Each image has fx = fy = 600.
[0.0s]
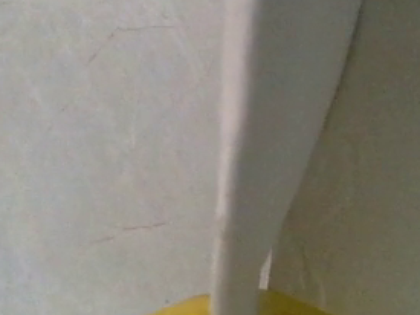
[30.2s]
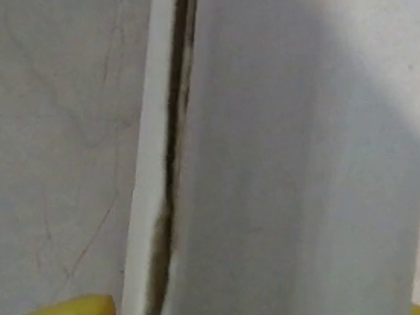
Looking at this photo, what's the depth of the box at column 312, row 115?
6.6 centimetres

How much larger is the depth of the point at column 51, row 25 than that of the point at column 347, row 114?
12.2 centimetres

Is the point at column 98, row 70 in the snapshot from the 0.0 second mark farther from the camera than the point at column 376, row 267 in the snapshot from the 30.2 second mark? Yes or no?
Yes

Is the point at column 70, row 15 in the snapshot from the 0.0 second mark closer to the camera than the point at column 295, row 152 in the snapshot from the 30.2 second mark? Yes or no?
No

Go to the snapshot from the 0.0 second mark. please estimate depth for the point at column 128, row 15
12.5 centimetres

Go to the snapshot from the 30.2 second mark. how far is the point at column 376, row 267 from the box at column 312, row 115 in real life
1.8 centimetres

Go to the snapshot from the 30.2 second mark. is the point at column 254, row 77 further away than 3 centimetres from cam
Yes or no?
Yes

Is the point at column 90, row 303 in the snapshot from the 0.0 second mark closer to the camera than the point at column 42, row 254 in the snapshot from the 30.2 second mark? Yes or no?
Yes

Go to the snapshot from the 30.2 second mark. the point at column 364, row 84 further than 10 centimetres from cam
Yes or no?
No

